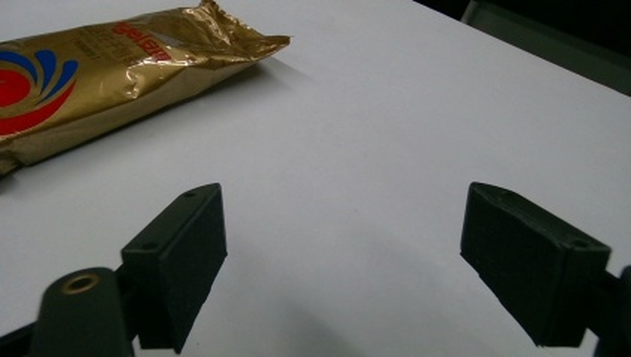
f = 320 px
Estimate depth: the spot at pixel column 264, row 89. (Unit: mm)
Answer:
237 millimeters
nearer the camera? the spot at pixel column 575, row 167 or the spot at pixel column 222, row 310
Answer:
the spot at pixel column 222, row 310
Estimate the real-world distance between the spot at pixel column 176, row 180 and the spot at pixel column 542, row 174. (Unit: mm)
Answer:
247 millimeters
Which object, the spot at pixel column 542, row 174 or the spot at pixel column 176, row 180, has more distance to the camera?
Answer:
the spot at pixel column 542, row 174
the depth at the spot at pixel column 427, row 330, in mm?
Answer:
143 millimeters
